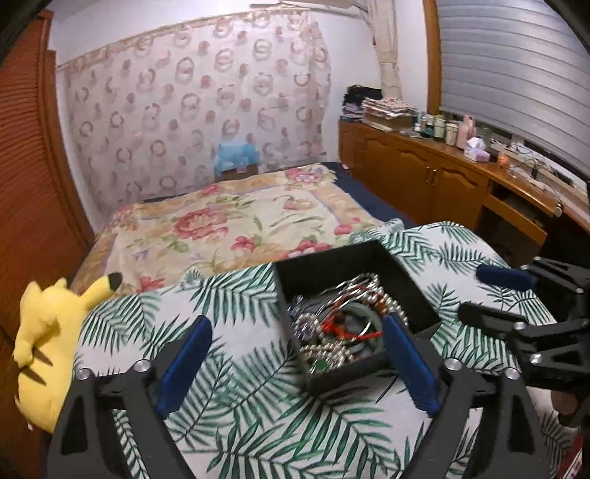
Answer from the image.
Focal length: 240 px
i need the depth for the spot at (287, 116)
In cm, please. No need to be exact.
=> 184 cm
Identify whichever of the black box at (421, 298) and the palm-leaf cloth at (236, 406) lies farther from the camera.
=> the black box
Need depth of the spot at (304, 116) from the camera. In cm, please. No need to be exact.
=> 188 cm
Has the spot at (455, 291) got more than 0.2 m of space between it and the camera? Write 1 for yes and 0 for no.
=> 1
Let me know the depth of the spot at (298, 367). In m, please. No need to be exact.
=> 0.20 m
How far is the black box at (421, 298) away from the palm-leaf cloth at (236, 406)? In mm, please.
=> 199 mm
